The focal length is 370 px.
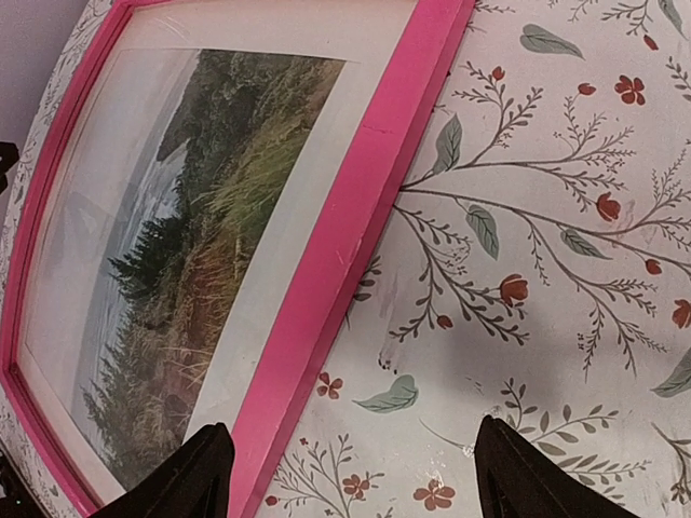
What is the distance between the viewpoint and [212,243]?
182 mm

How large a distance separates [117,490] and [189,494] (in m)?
0.225

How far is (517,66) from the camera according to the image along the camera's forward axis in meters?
0.141

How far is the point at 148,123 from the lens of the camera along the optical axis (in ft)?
0.729

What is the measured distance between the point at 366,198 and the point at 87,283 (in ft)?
0.735

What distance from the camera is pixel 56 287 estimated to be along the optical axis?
0.822ft

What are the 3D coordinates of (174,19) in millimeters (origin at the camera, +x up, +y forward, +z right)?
(199, 241, -145)

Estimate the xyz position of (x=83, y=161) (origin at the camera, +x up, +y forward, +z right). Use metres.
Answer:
(0.083, 0.257, -0.230)

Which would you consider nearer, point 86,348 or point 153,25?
point 86,348

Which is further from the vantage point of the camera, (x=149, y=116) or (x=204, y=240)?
(x=149, y=116)

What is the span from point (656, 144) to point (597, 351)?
3.67 inches

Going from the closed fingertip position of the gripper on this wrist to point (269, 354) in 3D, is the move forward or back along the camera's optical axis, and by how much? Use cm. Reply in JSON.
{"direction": "forward", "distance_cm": 5.3}

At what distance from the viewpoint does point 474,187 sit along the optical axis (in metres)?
0.144

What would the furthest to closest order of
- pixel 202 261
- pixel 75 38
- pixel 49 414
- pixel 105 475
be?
pixel 75 38
pixel 49 414
pixel 105 475
pixel 202 261

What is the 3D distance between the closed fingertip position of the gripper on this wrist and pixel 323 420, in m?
0.065

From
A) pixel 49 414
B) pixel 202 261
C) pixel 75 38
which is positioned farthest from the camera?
pixel 75 38

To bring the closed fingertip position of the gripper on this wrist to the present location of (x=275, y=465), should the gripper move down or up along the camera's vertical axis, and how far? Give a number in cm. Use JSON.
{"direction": "down", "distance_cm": 4.8}

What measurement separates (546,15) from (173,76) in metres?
0.241

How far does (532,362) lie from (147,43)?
0.355 metres

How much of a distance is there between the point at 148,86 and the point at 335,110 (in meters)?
0.172

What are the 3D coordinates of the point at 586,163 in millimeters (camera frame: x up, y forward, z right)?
(39, 127, 99)

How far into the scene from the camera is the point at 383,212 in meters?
0.147

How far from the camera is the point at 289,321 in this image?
145mm

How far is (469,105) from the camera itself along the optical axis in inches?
5.83

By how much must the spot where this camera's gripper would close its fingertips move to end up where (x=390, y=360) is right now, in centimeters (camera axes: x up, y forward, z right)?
(0.9, 5.4, 1.6)

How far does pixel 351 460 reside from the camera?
14.7 centimetres

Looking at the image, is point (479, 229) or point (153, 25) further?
point (153, 25)
